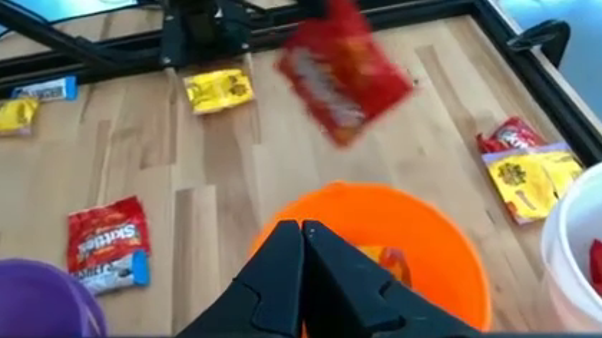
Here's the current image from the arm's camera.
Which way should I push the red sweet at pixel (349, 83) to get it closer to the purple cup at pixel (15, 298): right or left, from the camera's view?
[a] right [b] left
[b]
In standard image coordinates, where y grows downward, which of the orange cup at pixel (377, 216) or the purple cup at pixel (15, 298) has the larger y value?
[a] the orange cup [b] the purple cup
[b]
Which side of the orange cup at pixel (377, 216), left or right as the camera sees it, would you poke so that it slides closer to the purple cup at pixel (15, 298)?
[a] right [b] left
[a]
